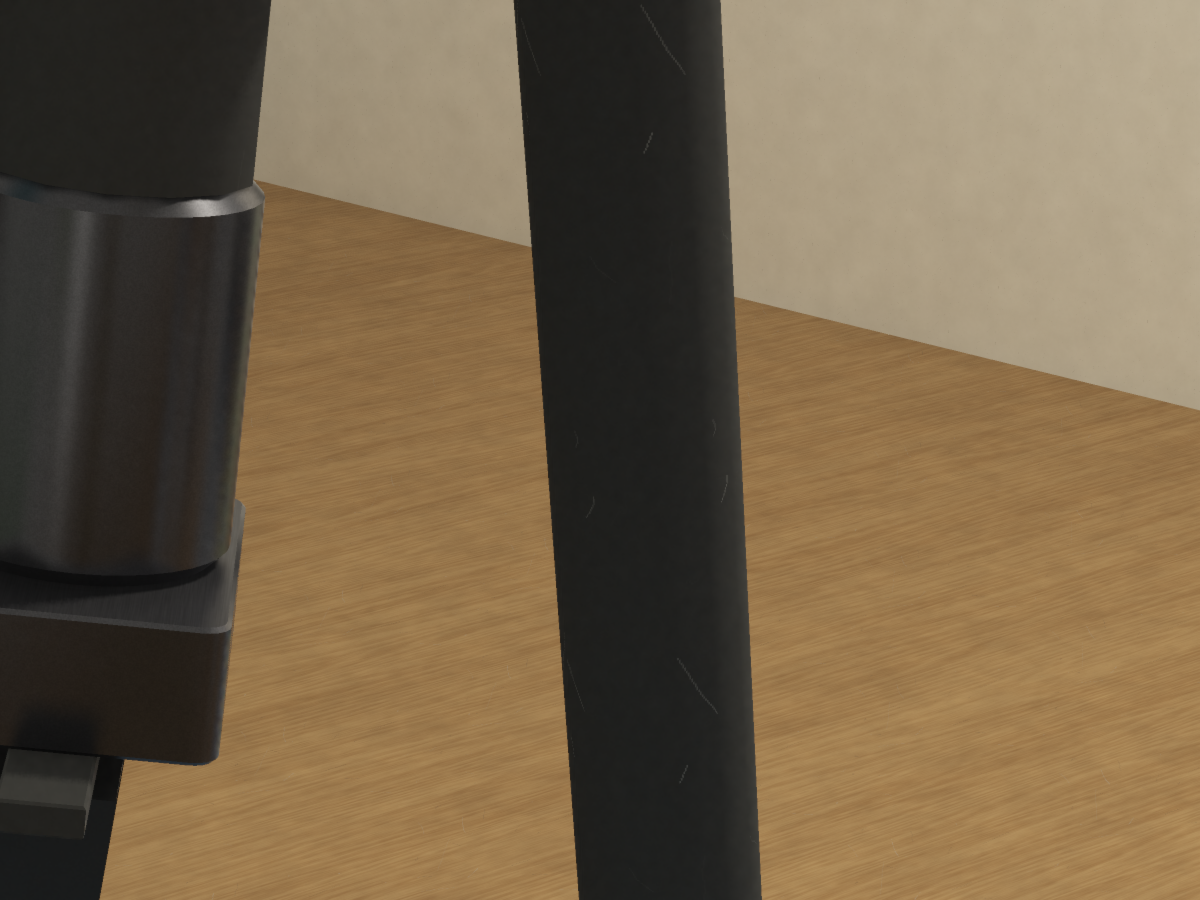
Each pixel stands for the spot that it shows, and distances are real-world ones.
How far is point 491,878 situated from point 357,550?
83.7cm

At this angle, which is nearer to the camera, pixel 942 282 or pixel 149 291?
pixel 149 291

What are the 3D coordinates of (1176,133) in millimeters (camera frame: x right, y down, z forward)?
(664, -365, 4592)

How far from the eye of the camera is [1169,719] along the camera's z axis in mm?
3719

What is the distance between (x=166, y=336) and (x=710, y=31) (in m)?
0.288

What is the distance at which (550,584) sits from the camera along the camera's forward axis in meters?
4.037

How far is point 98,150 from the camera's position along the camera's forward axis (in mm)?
671

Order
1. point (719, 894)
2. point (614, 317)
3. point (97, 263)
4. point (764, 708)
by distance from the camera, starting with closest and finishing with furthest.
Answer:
point (97, 263)
point (614, 317)
point (719, 894)
point (764, 708)

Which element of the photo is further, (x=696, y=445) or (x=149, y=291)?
(x=696, y=445)

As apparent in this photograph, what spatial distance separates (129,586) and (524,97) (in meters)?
0.288

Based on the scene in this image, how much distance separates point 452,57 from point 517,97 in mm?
122

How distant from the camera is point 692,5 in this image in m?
0.931

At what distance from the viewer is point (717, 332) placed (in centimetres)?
97.5

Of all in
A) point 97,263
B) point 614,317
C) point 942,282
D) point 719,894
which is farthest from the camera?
point 942,282

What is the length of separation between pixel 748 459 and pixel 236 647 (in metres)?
0.808

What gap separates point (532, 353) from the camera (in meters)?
4.819

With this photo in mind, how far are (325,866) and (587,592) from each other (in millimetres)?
2385

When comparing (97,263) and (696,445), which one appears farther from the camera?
(696,445)

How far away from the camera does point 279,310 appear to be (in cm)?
497.6

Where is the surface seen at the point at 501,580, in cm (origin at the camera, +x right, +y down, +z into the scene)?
(-10.0, 13.2, 404.5)

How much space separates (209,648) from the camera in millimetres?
679

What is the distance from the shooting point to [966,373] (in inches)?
188.12

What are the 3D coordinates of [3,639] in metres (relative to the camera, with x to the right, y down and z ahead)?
(-0.101, 0.032, 0.676)
